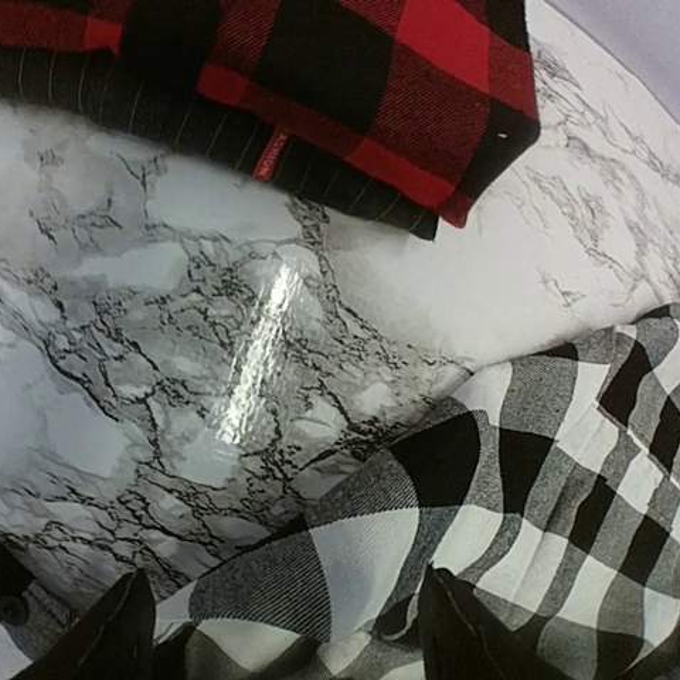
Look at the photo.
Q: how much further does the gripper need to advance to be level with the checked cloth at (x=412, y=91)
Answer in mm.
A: 87mm
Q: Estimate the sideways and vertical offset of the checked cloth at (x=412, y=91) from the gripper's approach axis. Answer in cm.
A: Right 3.9cm / up 10.5cm
